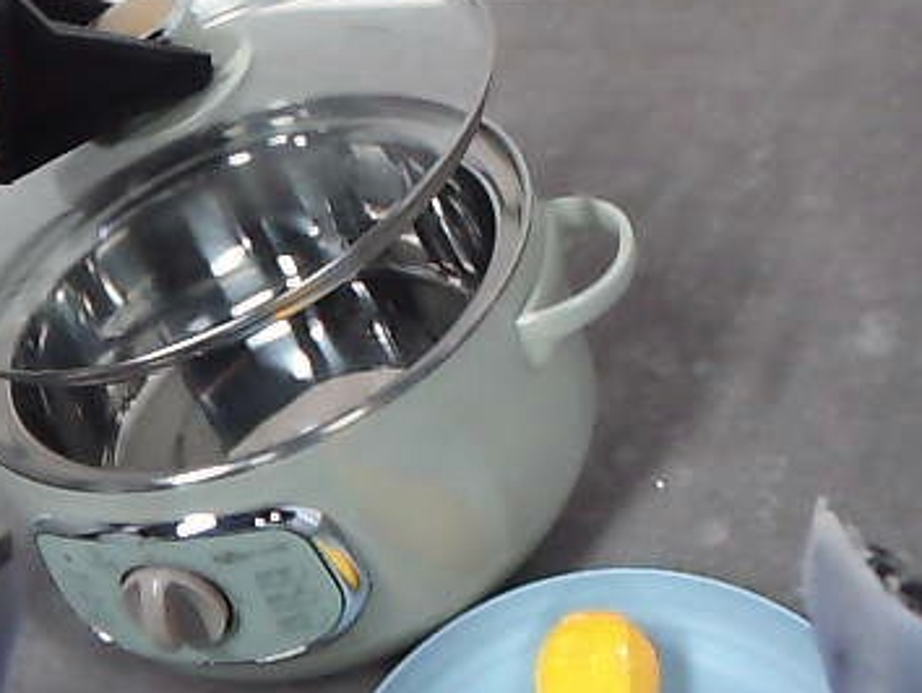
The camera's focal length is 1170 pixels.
Determine the lateral and vertical displacement of the end effector required to align it with the yellow corn @ (595, 673) in the gripper's frame.
Right 2.3 in, then down 6.8 in
What is the projected distance from the fingertips to the lid @ (230, 204) along the approach direction?
16.6 in
Along the gripper's pointing direction, how far is the fingertip plane from the yellow corn @ (595, 673)?
8.2 in
Which side of the fingers is the lid @ (230, 204) on, and how far over?
Left 3.5 in
